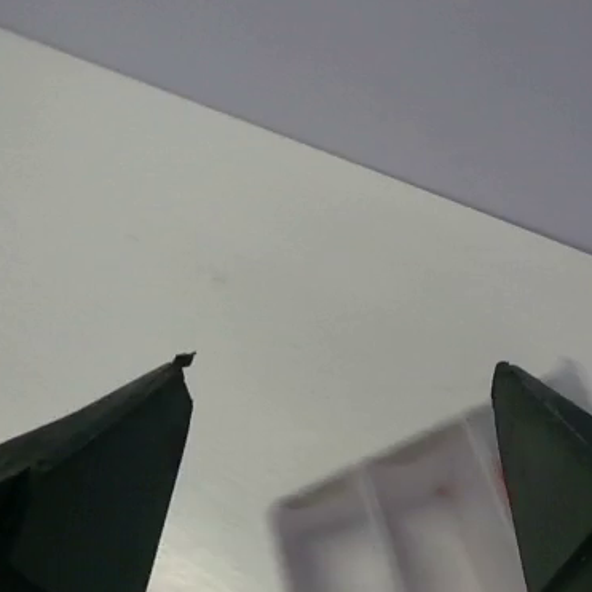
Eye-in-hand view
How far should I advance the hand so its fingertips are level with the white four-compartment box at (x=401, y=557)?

roughly 2.9 centimeters

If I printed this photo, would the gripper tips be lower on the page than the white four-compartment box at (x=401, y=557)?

no

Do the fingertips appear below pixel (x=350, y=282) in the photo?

yes

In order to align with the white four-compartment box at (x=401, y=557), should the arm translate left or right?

right

